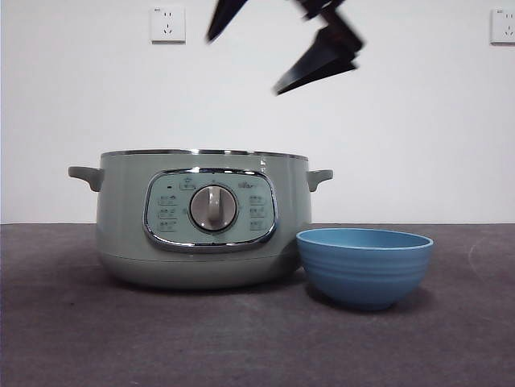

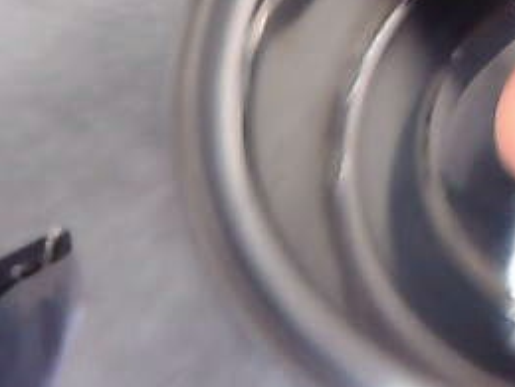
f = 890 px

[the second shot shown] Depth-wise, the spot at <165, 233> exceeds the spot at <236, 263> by 0.172 meters.
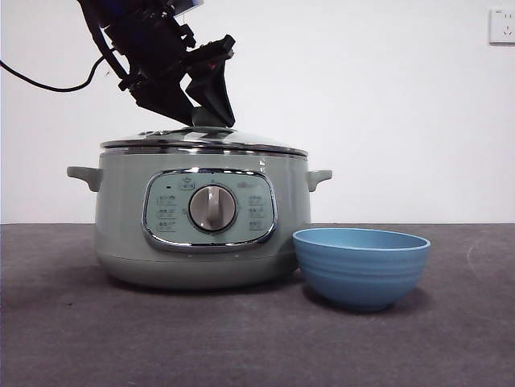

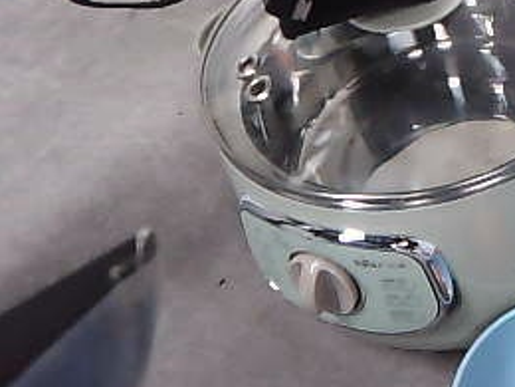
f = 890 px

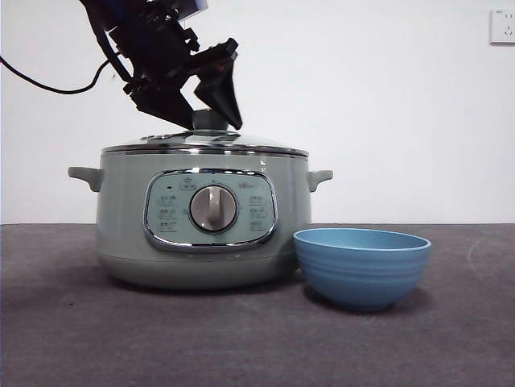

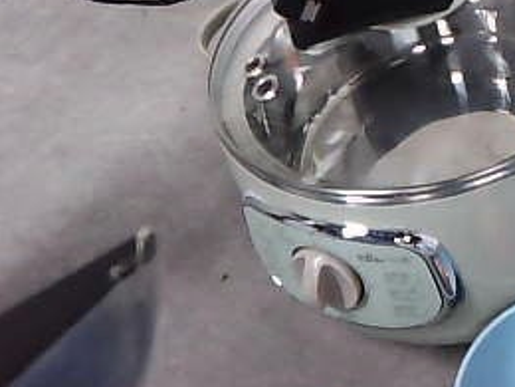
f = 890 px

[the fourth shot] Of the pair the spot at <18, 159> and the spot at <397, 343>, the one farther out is the spot at <18, 159>.
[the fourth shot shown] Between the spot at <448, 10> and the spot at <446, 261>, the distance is 0.120 meters.
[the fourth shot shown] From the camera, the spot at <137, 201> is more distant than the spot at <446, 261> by 0.248 meters.
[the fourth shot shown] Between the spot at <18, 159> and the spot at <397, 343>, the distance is 0.379 meters.
